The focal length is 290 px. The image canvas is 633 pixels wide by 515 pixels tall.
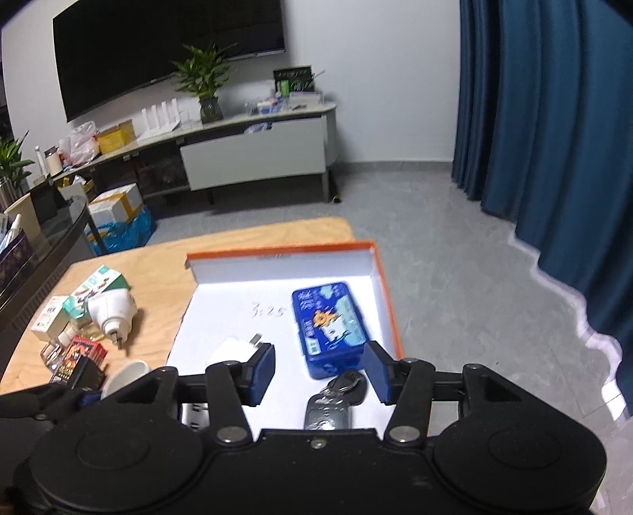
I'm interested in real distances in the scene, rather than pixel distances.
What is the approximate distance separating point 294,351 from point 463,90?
1499 millimetres

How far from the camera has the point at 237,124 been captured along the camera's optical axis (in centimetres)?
109.0

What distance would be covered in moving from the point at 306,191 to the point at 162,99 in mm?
975

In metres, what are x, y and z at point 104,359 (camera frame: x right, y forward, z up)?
(-0.261, 0.280, -0.099)

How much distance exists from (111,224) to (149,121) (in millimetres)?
671

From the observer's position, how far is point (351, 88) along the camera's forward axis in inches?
51.10

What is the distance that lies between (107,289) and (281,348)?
0.275 m

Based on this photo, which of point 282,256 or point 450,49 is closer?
point 282,256

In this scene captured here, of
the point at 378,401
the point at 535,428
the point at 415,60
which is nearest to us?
the point at 535,428

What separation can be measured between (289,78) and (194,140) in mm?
544

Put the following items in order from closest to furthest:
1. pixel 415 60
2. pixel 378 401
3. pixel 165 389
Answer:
pixel 165 389 < pixel 378 401 < pixel 415 60

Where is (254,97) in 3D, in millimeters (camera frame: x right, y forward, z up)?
(-337, 1310, 945)

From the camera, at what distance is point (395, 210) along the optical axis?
127.5cm

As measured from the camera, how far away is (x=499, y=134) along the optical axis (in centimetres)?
96.8

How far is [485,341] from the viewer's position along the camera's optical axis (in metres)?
0.705

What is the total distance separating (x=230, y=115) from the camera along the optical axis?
124.7cm

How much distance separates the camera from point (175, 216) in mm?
1391

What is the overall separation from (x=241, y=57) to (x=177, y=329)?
1.395 metres

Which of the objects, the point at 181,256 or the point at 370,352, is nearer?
the point at 370,352

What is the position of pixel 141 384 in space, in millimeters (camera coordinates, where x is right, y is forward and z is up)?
(-53, 73, -32)

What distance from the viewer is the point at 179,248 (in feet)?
1.469

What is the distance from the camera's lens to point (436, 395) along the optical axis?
84mm

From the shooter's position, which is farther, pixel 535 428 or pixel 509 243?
pixel 509 243
